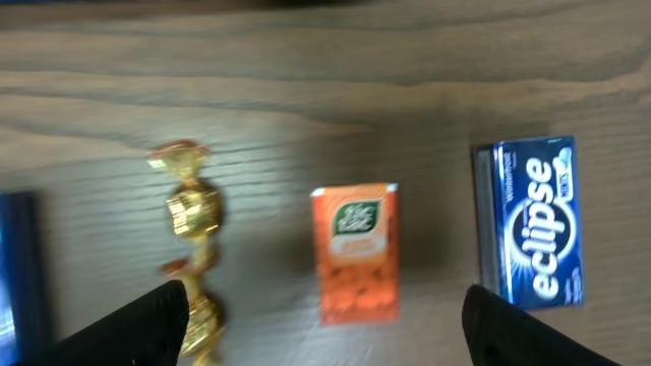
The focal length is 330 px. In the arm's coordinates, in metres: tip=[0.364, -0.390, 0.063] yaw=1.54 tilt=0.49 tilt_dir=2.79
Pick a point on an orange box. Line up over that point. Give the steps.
Orange box: pixel (353, 208)
Where the gripper would land: (305, 254)
Offset right in the image ≈ 0.020 m
Offset up in the image ≈ 0.025 m
Image right, in the arm's axes = (cos(yaw), sin(yaw)) = (cos(1.54), sin(1.54)) = (0.031, 1.000)
Image up, in the arm's axes = (-sin(yaw), cos(yaw)) = (-1.000, 0.031)
Move = offset right × image right + offset up × image up = 0.020 × (0.031, 1.000) + 0.025 × (-1.000, 0.031) = (-0.024, 0.021) m
Goal = tip + move = (0.364, -0.390) + (-0.024, 0.021) = (0.340, -0.369) m
Distance to move = √((-0.024)² + 0.021²) = 0.032 m
Lined up already (within 0.02 m)? 0.032 ≥ 0.02, so no
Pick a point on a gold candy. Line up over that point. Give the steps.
Gold candy: pixel (195, 206)
Where the gripper would land: (305, 254)
Offset right in the image ≈ -0.051 m
Offset up in the image ≈ 0.024 m
Image right, in the arm's axes = (cos(yaw), sin(yaw)) = (cos(1.54), sin(1.54)) = (0.031, 1.000)
Image up, in the arm's axes = (-sin(yaw), cos(yaw)) = (-1.000, 0.031)
Move = offset right × image right + offset up × image up = -0.051 × (0.031, 1.000) + 0.024 × (-1.000, 0.031) = (-0.026, -0.050) m
Goal = tip + move = (0.364, -0.390) + (-0.026, -0.050) = (0.338, -0.440) m
Distance to move = √((-0.026)² + (-0.050)²) = 0.056 m
Lined up already (within 0.02 m)? 0.056 ≥ 0.02, so no
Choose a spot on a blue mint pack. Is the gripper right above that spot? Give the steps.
Blue mint pack: pixel (525, 168)
Where the gripper would land: (305, 254)
Offset right in the image ≈ 0.096 m
Offset up in the image ≈ 0.044 m
Image right, in the arm's axes = (cos(yaw), sin(yaw)) = (cos(1.54), sin(1.54)) = (0.031, 1.000)
Image up, in the arm's axes = (-sin(yaw), cos(yaw)) = (-1.000, 0.031)
Move = offset right × image right + offset up × image up = 0.096 × (0.031, 1.000) + 0.044 × (-1.000, 0.031) = (-0.041, 0.097) m
Goal = tip + move = (0.364, -0.390) + (-0.041, 0.097) = (0.323, -0.293) m
Distance to move = √((-0.041)² + 0.097²) = 0.105 m
Lined up (within 0.02 m)? 0.105 ≥ 0.02, so no
